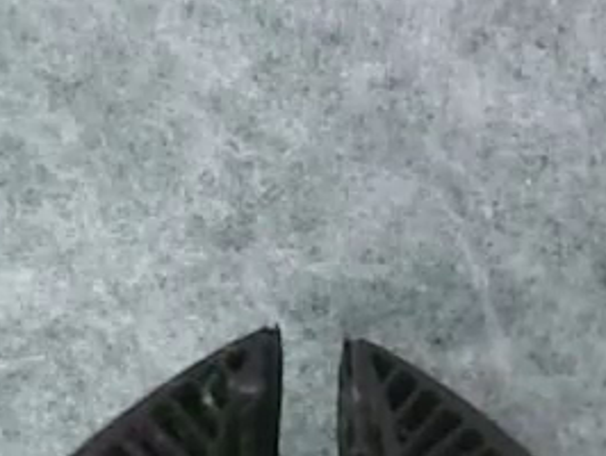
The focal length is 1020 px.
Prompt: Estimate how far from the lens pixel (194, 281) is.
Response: Pixel (194, 281) sits about 13.8 cm away.

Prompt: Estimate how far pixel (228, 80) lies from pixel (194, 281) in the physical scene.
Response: Best guess: 2.8 cm.

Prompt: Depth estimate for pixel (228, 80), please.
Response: Approximately 14.2 cm.

